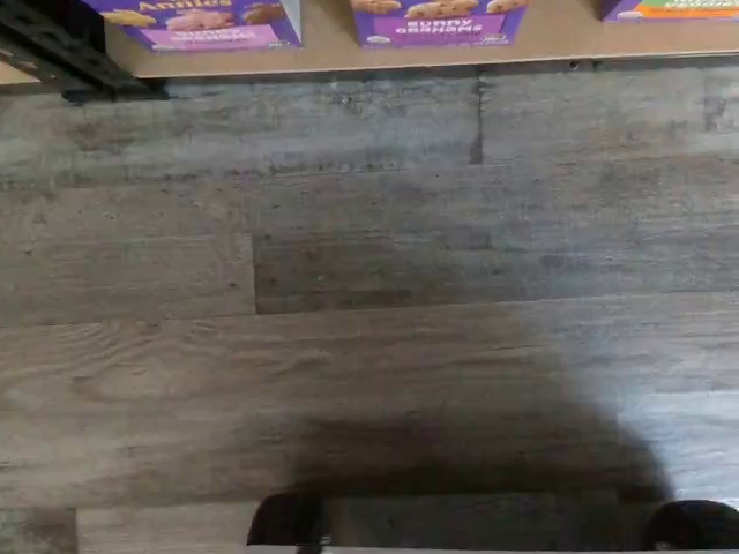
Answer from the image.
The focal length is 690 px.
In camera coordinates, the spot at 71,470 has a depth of 736 millimetres.
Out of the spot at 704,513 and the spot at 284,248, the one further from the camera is the spot at 284,248.
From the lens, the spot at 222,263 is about 725 millimetres away.
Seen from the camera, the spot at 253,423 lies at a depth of 728 millimetres.
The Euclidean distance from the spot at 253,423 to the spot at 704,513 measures 434 millimetres.
